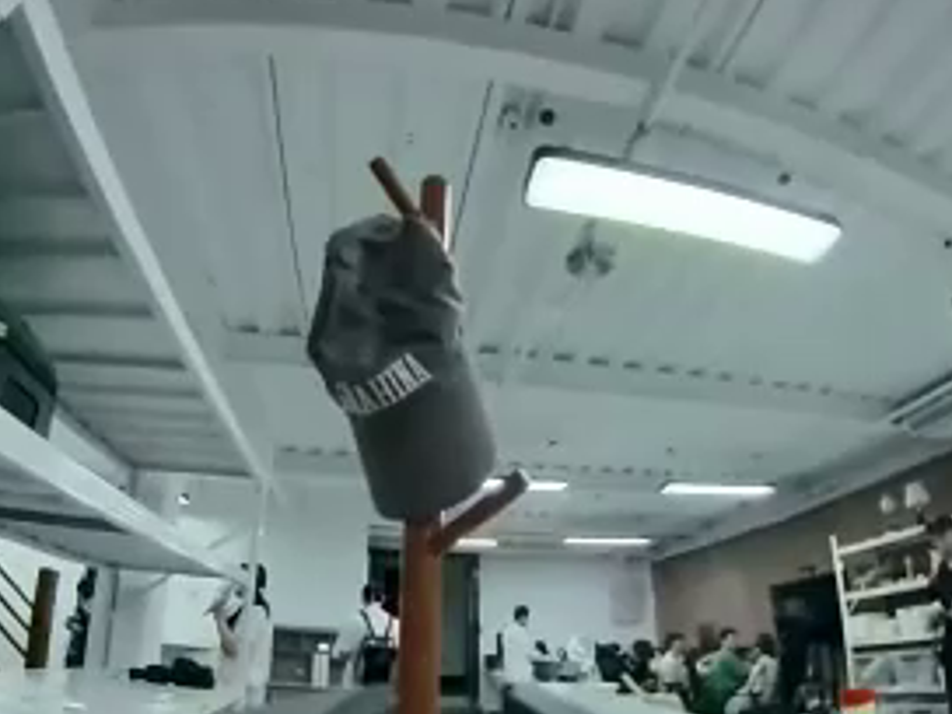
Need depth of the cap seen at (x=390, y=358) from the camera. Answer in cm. around 37.3 cm
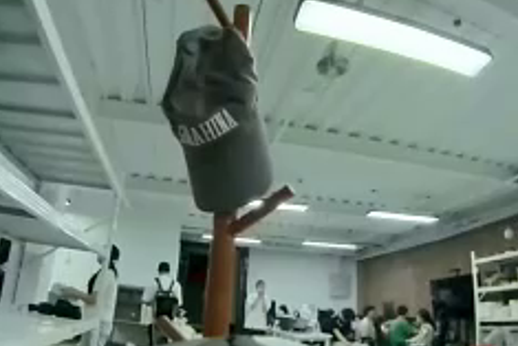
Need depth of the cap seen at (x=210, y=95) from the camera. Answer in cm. around 38.5 cm
